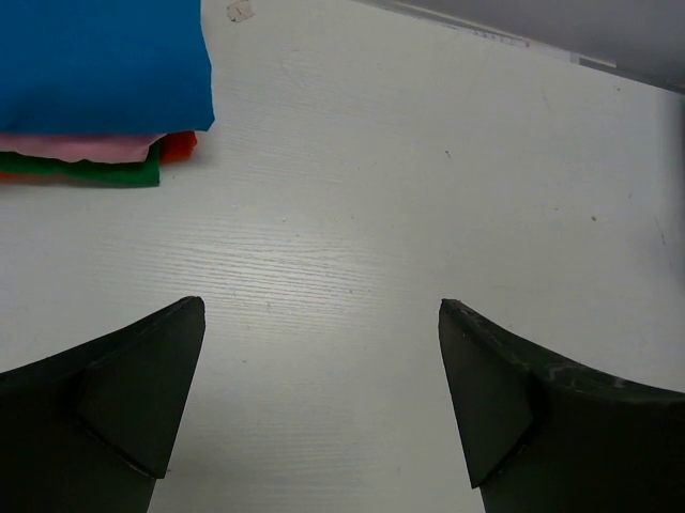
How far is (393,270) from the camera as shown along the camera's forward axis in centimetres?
41.8

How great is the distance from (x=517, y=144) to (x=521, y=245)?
12.4cm

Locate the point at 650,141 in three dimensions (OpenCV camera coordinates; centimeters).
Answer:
(42.8, -16.1, 56.2)

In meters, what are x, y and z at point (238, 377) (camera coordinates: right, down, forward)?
(-0.082, 0.100, 0.359)

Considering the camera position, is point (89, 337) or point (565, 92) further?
point (565, 92)

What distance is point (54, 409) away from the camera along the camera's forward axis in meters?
0.072

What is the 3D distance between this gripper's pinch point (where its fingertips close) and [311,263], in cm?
24.9

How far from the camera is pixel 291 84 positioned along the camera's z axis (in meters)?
0.429

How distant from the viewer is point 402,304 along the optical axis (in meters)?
0.414

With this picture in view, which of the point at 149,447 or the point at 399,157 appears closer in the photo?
the point at 149,447

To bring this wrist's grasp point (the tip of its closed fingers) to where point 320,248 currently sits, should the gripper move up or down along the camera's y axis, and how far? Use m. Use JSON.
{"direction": "up", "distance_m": 0.028}

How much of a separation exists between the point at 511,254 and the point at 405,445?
232 millimetres

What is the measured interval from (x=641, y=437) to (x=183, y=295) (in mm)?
352

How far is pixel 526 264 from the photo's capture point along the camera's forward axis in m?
0.464

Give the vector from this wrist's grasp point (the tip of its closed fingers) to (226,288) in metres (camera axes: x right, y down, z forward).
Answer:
(-0.090, 0.008, 0.222)

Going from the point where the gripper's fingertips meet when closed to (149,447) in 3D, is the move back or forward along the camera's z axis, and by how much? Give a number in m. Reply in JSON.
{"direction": "back", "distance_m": 0.042}

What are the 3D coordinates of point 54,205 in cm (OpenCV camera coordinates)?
(-23.3, -4.6, 34.6)

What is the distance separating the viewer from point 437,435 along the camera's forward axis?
0.396 m

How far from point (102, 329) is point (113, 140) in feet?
0.493

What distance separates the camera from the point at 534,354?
0.092 meters

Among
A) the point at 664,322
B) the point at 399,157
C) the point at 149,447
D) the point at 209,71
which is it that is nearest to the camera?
the point at 149,447

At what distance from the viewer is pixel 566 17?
20.64 inches

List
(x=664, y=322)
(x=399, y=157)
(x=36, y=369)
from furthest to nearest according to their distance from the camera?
(x=664, y=322) > (x=399, y=157) > (x=36, y=369)

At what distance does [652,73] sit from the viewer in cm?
60.1

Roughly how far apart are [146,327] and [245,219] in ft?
0.936

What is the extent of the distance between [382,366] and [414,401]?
0.151 ft

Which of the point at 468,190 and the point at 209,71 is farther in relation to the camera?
the point at 468,190
